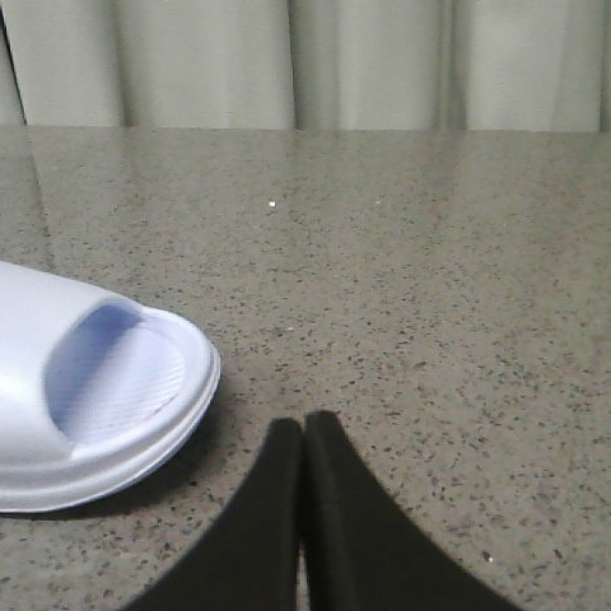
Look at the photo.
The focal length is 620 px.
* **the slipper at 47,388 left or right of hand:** Left
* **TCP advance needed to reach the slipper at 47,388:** 0.075 m
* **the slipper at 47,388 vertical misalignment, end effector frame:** Down by 0.026 m
